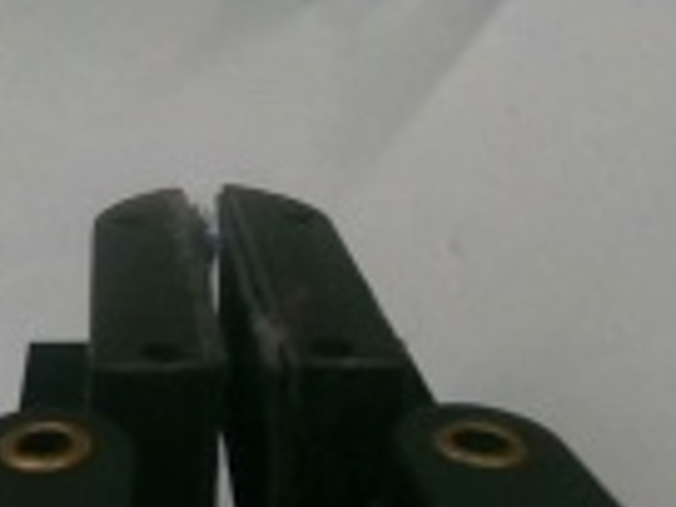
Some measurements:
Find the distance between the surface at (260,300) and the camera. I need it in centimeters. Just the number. 9.6
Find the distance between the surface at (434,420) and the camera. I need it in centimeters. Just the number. 8.2
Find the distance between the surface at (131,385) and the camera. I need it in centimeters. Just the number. 8.4
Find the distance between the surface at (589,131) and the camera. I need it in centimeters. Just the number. 15.3
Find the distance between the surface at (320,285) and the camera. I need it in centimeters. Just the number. 9.9
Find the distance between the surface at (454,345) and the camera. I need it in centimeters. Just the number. 13.7
